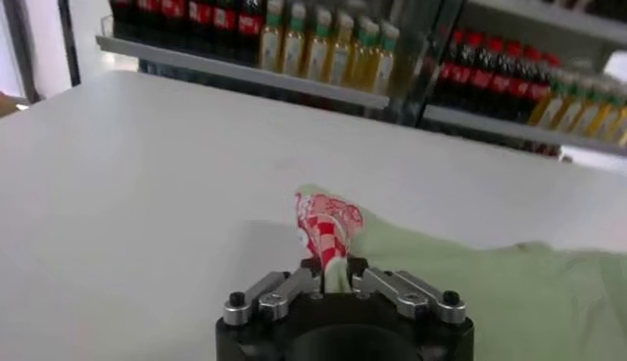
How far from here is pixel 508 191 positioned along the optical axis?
18.55 inches

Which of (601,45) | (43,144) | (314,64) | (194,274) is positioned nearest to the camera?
(194,274)

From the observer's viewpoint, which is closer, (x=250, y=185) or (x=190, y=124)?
(x=250, y=185)

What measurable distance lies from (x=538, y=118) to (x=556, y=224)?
0.91 m

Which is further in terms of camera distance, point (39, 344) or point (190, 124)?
point (190, 124)

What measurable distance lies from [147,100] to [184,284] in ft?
1.10

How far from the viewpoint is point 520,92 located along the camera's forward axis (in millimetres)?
1078

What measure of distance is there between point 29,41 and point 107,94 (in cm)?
158.1

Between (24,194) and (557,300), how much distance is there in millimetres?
447

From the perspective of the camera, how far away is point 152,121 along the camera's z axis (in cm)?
40.9

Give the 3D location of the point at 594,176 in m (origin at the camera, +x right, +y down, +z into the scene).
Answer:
(0.545, -0.019, 0.622)

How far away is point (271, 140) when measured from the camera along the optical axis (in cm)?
43.6

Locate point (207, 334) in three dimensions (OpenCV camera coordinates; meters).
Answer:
(-0.065, 0.090, 0.196)

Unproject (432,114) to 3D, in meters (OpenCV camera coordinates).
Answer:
(0.401, -0.241, 1.088)

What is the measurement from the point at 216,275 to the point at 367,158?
28.8cm

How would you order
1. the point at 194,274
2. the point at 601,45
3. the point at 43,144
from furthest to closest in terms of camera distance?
the point at 601,45 > the point at 43,144 > the point at 194,274

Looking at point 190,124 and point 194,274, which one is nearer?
point 194,274

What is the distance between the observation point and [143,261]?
0.751 feet

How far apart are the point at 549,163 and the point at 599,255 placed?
0.34m

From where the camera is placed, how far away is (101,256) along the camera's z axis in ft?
0.73

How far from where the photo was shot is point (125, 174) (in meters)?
0.31

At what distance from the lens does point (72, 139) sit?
33.6cm

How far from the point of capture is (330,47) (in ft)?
3.24
